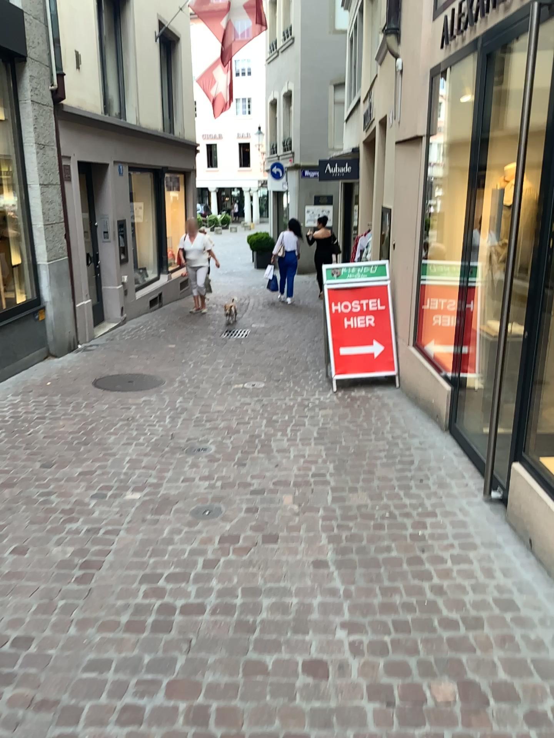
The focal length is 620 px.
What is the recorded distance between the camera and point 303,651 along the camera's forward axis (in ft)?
7.38

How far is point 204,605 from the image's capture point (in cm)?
253

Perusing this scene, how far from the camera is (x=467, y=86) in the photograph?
3811 mm

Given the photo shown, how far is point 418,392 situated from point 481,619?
2678 millimetres

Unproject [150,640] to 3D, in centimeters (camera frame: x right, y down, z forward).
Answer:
(-48, 106, 233)

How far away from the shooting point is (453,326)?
13.8 feet

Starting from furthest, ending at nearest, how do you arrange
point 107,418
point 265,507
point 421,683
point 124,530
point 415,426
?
point 107,418 > point 415,426 > point 265,507 > point 124,530 > point 421,683

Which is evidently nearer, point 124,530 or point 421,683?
point 421,683

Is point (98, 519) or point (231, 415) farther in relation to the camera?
point (231, 415)

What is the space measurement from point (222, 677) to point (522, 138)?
2615 millimetres

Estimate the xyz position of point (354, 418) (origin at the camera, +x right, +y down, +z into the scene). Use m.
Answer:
(0.61, 0.44, 4.72)

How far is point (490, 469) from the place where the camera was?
11.0 ft

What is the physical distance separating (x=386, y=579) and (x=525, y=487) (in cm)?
86

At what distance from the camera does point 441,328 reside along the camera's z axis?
4.38 m

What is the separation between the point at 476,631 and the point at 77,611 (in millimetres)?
1574

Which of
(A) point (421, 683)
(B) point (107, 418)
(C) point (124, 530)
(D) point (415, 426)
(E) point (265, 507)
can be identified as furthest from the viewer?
(B) point (107, 418)

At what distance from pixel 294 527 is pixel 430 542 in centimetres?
67

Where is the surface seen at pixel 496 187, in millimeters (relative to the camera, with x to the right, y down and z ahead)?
(1120, -882, 3131)

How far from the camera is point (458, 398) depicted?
427cm

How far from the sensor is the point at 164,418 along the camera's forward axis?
15.9 ft

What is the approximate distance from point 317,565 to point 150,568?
764 mm

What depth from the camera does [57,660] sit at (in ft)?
7.32
